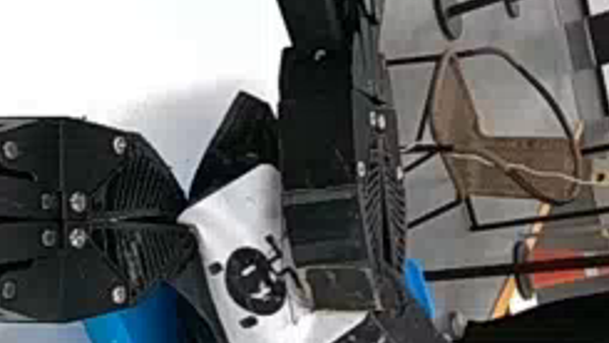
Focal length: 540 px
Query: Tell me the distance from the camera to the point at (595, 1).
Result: about 551 cm
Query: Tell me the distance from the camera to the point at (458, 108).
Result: about 185 cm
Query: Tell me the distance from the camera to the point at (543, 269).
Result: about 154 cm
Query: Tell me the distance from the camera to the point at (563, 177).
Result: about 169 cm
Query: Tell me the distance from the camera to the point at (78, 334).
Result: about 33 cm
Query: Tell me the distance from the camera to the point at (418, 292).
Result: about 54 cm
